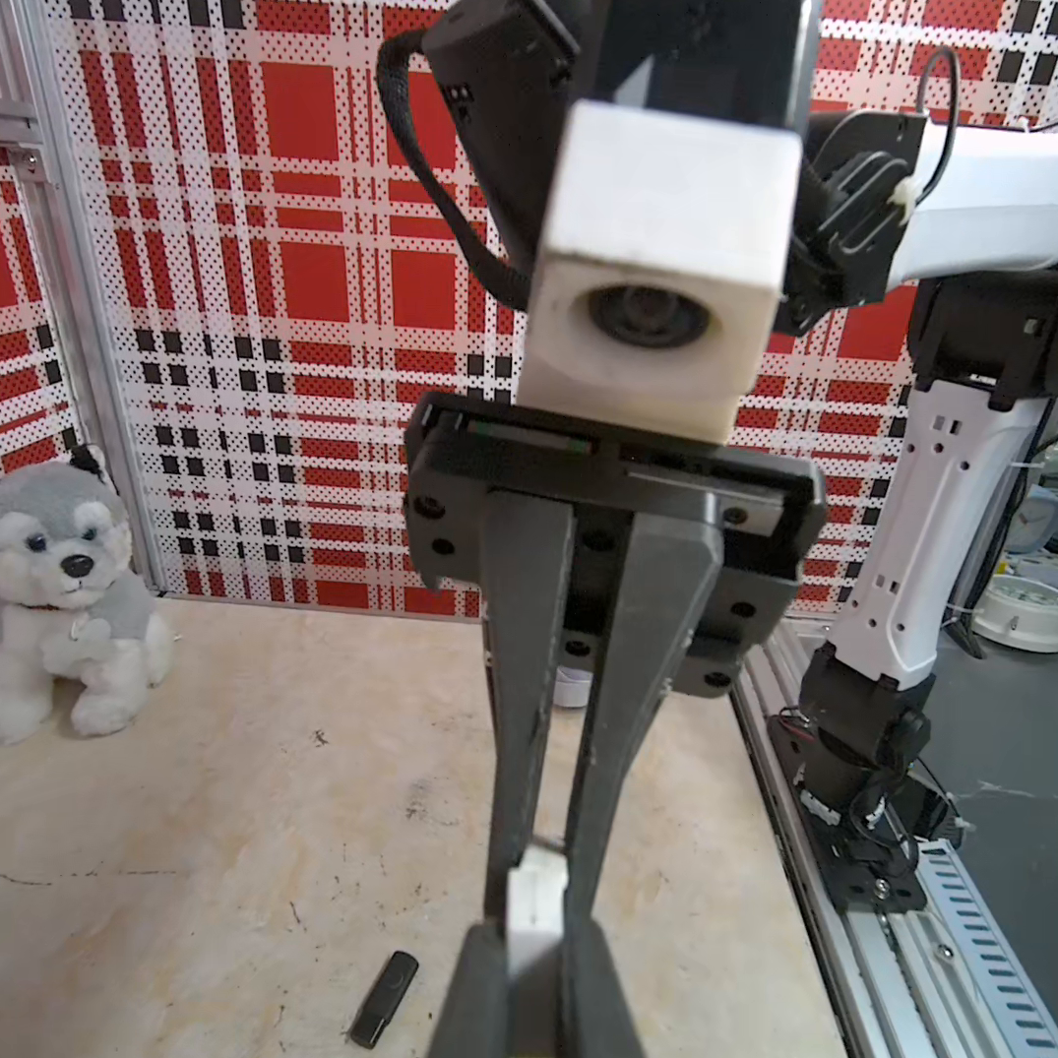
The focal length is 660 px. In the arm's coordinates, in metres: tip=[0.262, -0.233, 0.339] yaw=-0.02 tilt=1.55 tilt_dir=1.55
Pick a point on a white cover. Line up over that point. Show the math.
White cover: pixel (535, 909)
Going straight down, the gripper lands at: (530, 956)
Offset right in the image ≈ 0.001 m
Offset up in the image ≈ 0.002 m
Image right, in the arm's axes = (cos(yaw), sin(yaw)) = (cos(-0.02), sin(-0.02)) = (1.000, -0.020)
Image up, in the arm's axes = (-sin(yaw), cos(yaw)) = (0.020, 1.000)
Move = offset right × image right + offset up × image up = 0.001 × (1.000, -0.020) + 0.002 × (0.020, 1.000) = (0.001, 0.002) m
Goal = tip + move = (0.262, -0.233) + (0.001, 0.002) = (0.263, -0.231) m
Length of the move = √(0.001² + 0.002²) = 0.002 m
Lined up before the move (within 0.02 m)? 0.002 < 0.02, so yes
